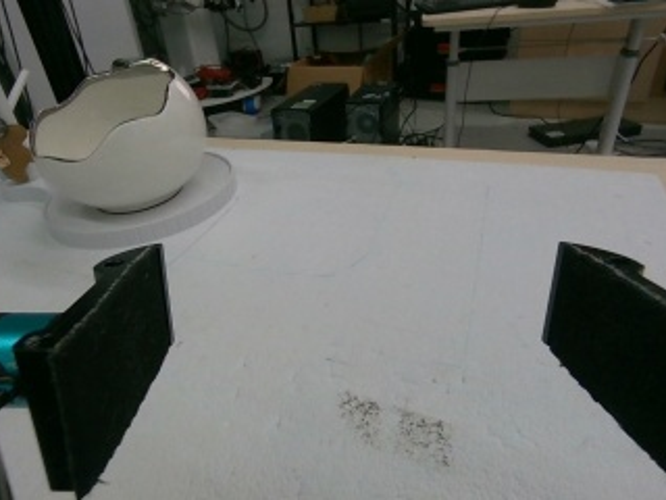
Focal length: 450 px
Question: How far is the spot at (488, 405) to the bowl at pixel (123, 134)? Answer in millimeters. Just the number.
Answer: 277

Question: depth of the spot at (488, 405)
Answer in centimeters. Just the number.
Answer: 20.3

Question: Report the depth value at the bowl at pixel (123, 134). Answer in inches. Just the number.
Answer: 11.9

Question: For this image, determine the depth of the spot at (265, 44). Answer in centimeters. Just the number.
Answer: 327.6

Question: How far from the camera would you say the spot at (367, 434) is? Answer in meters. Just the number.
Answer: 0.194

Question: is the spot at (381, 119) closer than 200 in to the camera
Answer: yep

